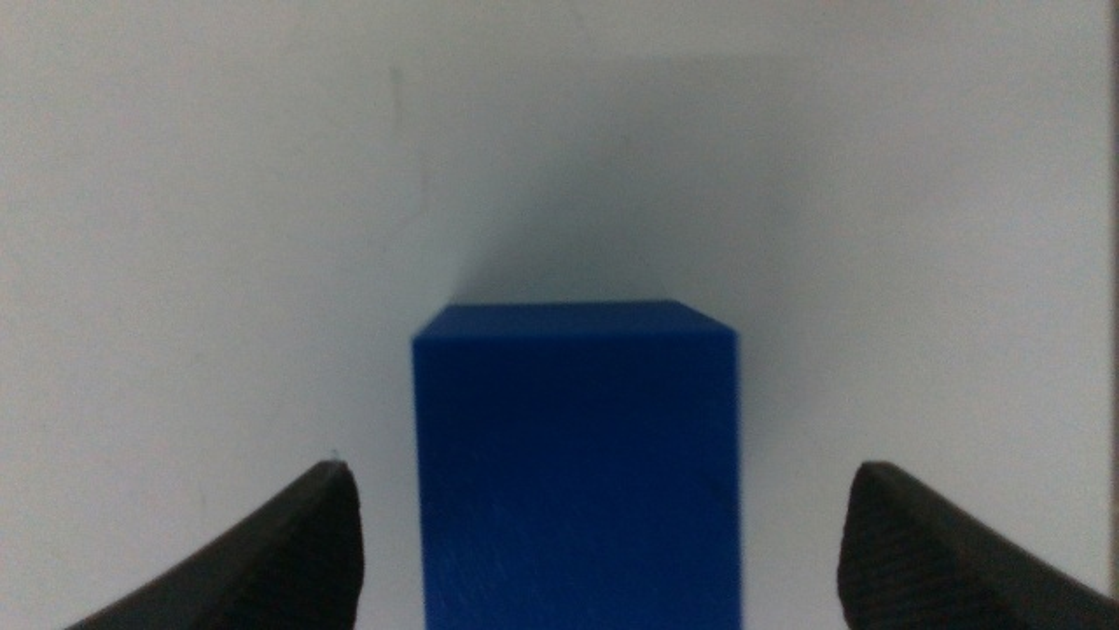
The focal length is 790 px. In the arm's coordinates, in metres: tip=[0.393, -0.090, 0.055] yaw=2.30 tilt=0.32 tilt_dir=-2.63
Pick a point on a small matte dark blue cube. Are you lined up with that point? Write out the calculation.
Small matte dark blue cube: pixel (577, 464)
Spot straight below the gripper: (596, 532)
Gap right in the image ≈ -0.003 m
Gap up in the image ≈ 0.011 m
Image right, in the arm's axes = (cos(yaw), sin(yaw)) = (cos(2.30), sin(2.30)) = (-0.666, 0.746)
Image up, in the arm's axes = (-sin(yaw), cos(yaw)) = (-0.746, -0.666)
Move = gap right × image right + gap up × image up = -0.003 × (-0.666, 0.746) + 0.011 × (-0.746, -0.666) = (-0.006, -0.010) m
New position = tip + move = (0.393, -0.090) + (-0.006, -0.010) = (0.387, -0.100) m
Distance to move = √((-0.006)² + (-0.010)²) = 0.012 m
Lined up (within 0.02 m)? 0.012 < 0.02, so yes
